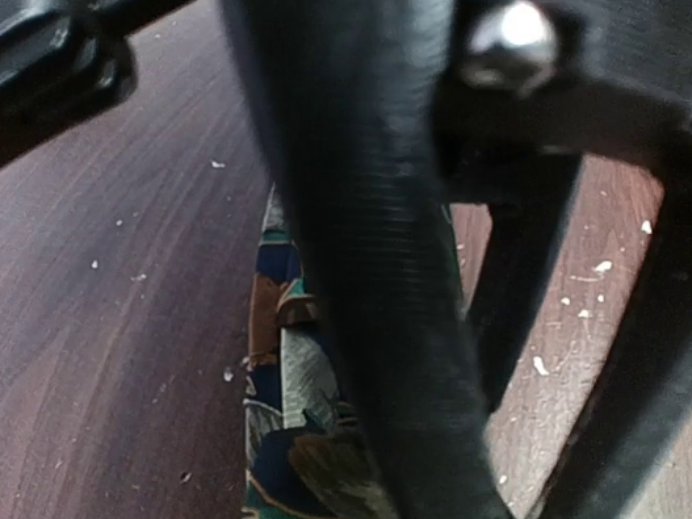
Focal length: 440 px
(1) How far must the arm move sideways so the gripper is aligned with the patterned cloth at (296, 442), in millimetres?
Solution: left 20 millimetres
